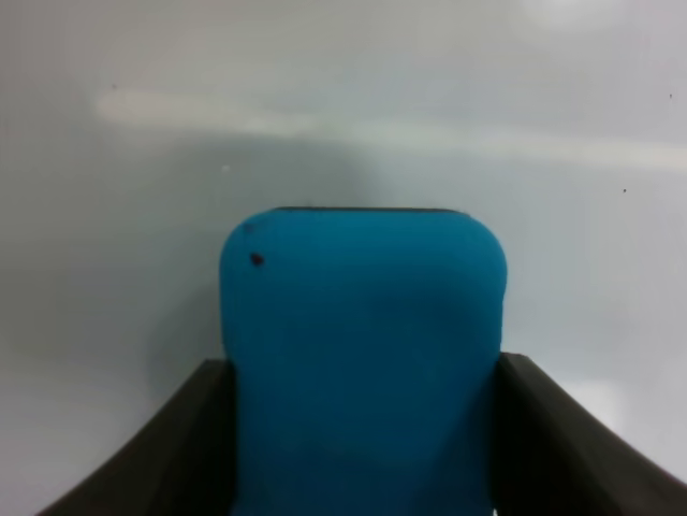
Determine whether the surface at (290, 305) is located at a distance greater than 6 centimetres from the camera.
yes

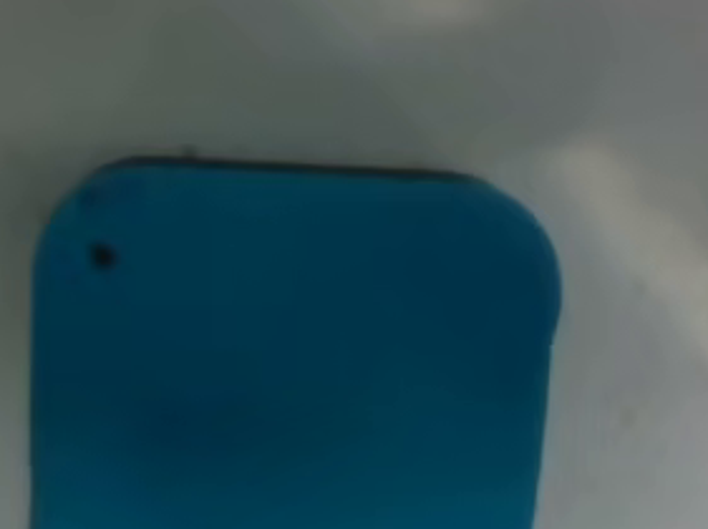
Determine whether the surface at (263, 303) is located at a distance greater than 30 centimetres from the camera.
no

